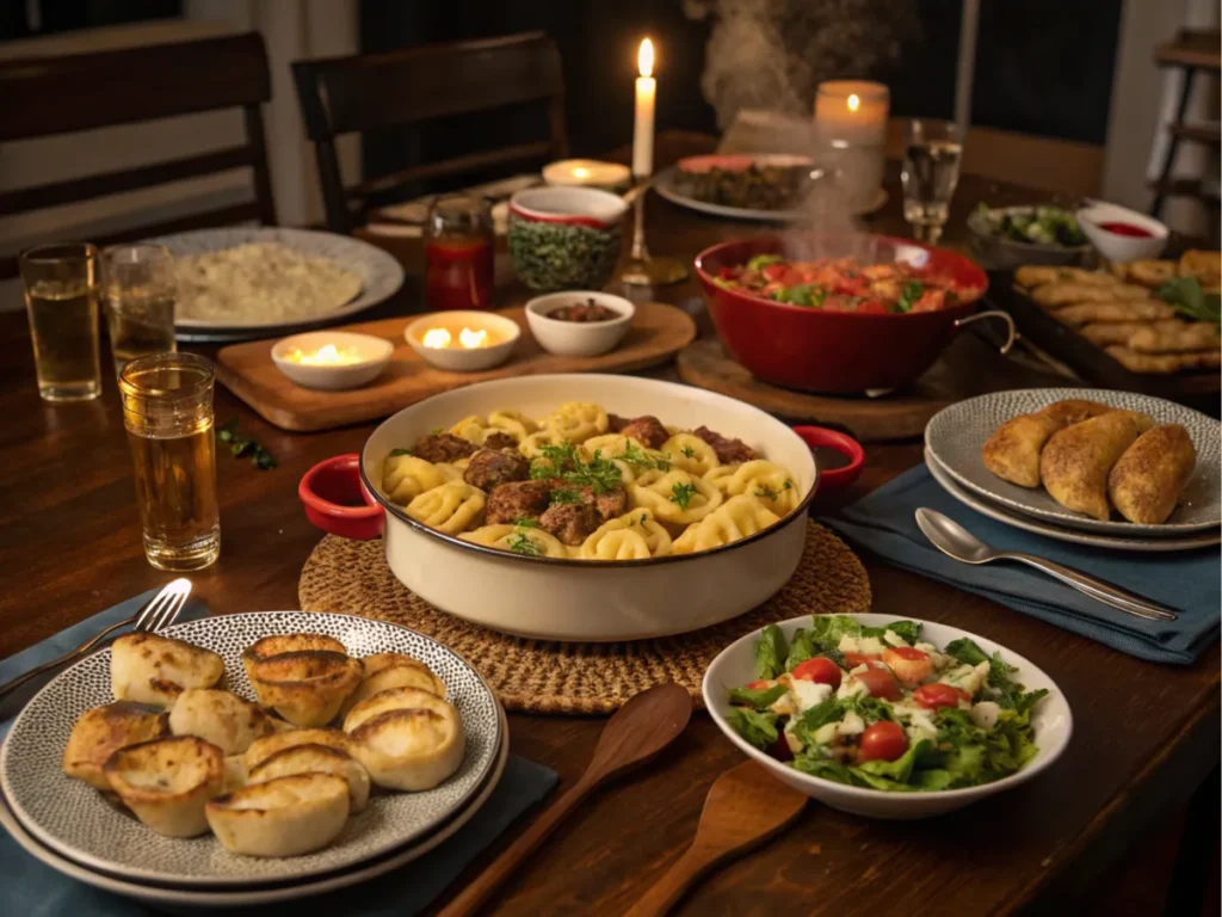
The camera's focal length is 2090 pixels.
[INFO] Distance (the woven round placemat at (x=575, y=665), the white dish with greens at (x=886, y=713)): 0.22m
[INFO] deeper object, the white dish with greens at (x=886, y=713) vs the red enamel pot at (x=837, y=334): the red enamel pot
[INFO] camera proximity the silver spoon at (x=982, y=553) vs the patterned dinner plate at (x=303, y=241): the silver spoon
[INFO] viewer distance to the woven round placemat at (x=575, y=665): 1.30m
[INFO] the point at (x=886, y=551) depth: 1.45m
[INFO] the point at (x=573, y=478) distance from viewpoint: 1.41m
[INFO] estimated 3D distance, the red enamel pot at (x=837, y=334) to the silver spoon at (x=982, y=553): 0.29m
